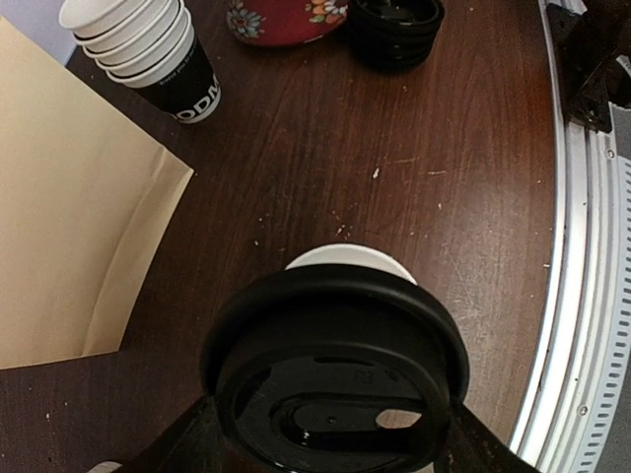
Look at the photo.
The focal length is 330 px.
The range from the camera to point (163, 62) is 0.21m.
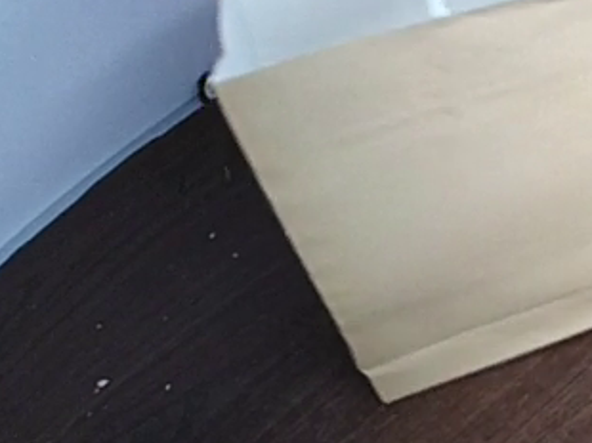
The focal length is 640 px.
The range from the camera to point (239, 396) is 0.41m.
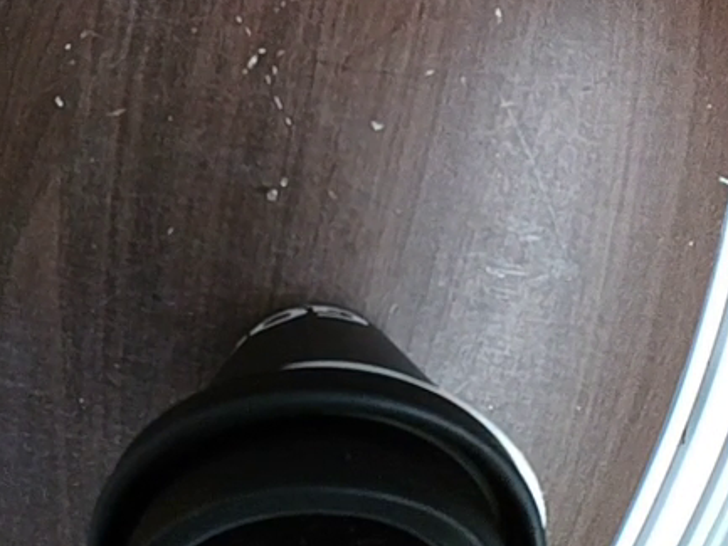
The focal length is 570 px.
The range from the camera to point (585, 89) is 0.20m.
